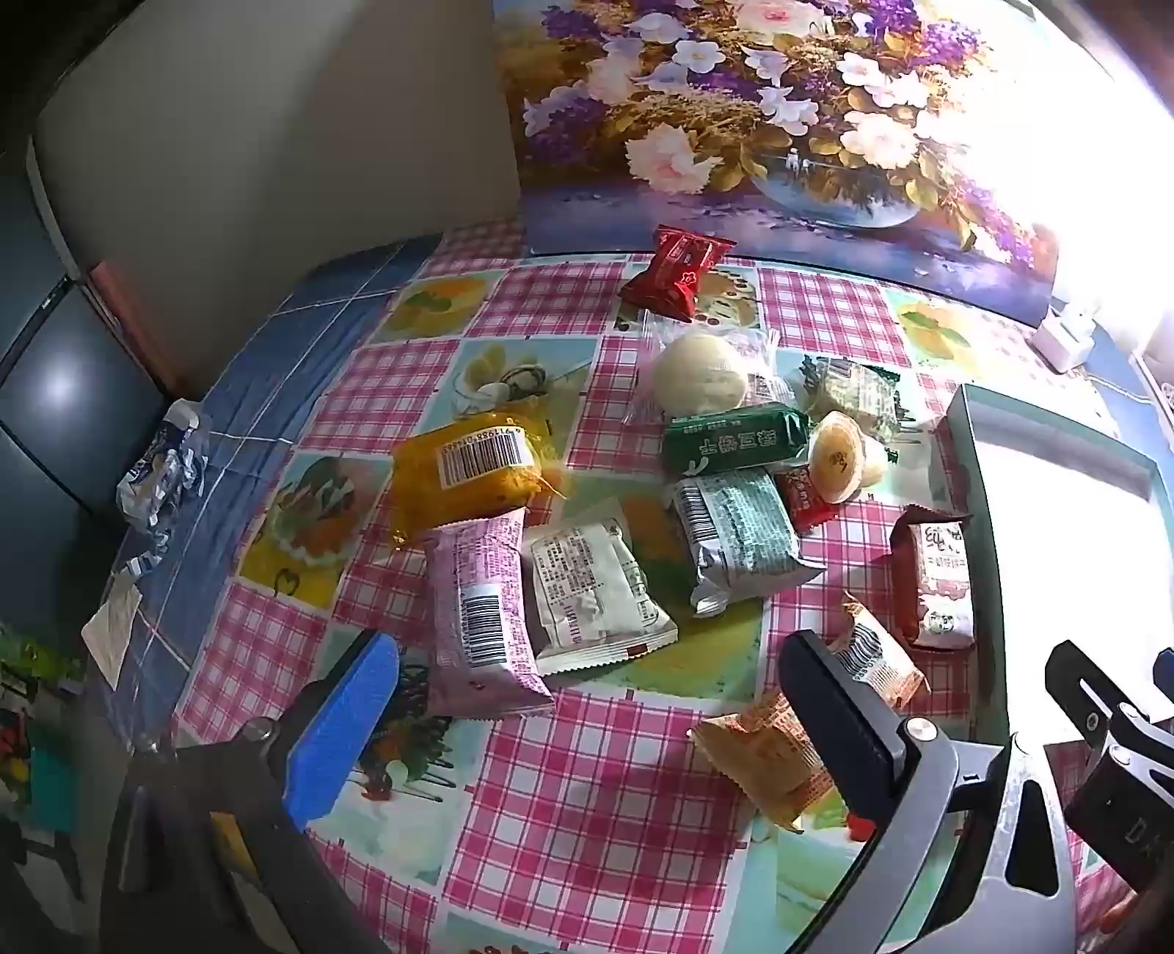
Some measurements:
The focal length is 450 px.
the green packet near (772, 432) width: 1.1in
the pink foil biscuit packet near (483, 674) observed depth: 7.0in
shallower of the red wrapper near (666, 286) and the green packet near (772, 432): the green packet
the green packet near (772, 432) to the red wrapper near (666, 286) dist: 6.7in
